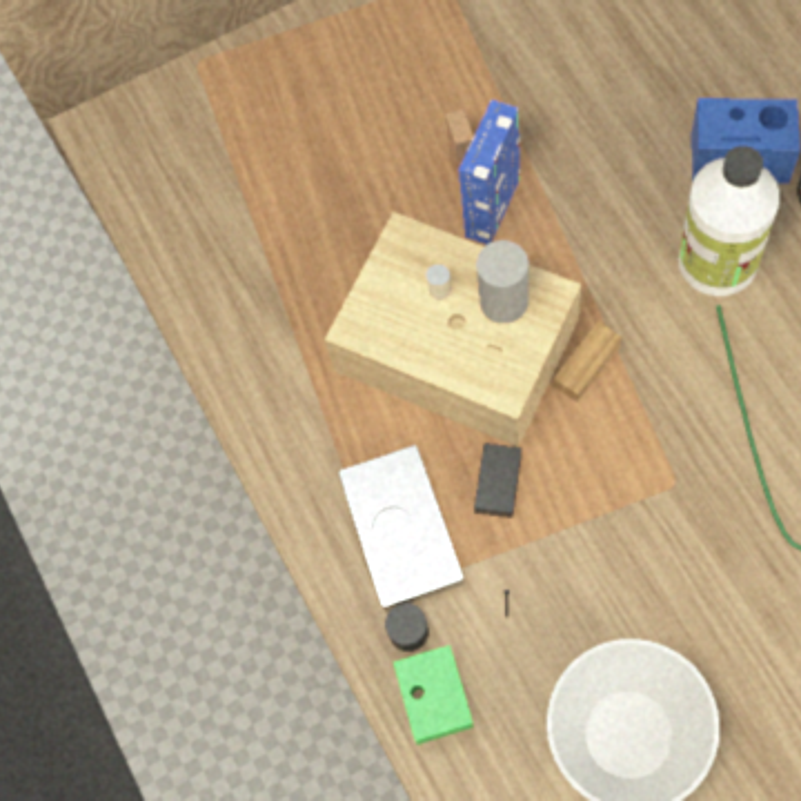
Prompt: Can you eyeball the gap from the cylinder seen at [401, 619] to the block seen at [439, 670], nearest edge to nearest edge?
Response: 0.8 centimeters

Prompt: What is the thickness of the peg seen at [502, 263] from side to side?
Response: 4.0 centimeters

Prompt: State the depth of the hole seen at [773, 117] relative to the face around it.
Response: 3.1 centimeters

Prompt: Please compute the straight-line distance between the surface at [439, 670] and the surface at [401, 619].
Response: 4.9 centimeters

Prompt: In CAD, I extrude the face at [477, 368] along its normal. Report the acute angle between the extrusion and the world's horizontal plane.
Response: 90 degrees

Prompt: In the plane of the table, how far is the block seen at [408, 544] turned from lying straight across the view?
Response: 72 degrees

